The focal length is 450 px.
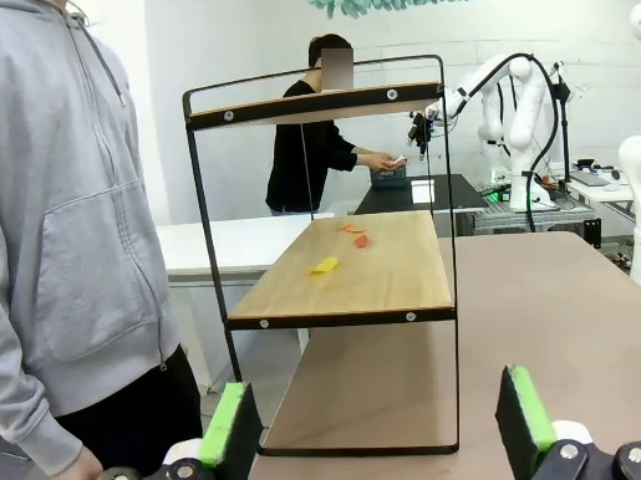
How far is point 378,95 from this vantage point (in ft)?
1.043

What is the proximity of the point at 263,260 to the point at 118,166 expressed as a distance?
61.9 cm

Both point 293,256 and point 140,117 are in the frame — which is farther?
point 140,117

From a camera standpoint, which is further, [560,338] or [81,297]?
[560,338]

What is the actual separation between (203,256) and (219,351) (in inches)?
32.16

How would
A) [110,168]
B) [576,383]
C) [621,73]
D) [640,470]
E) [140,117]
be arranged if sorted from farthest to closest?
[621,73]
[140,117]
[110,168]
[576,383]
[640,470]

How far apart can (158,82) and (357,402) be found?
73.75 inches

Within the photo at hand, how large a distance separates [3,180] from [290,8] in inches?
141.15

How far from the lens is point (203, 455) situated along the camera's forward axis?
10.4 centimetres

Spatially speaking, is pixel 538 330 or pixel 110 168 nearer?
pixel 110 168

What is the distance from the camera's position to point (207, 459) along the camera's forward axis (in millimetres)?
103

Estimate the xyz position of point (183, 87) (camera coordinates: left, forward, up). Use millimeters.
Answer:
(712, 2175, 788)

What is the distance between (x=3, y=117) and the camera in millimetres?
390

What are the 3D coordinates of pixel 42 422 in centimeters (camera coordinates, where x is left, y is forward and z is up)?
(30.2, 39.3, -19.3)

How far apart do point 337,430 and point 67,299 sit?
0.347 meters

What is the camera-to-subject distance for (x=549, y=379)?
483mm

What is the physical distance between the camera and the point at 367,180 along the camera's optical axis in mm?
3676

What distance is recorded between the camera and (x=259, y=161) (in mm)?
3358

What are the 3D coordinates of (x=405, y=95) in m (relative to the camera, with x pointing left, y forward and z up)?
(-0.061, 0.314, 0.106)

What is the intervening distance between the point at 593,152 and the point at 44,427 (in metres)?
4.091

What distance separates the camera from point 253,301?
42.1cm

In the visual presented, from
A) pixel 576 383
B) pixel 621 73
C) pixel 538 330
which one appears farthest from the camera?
pixel 621 73

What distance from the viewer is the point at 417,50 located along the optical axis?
3.412m
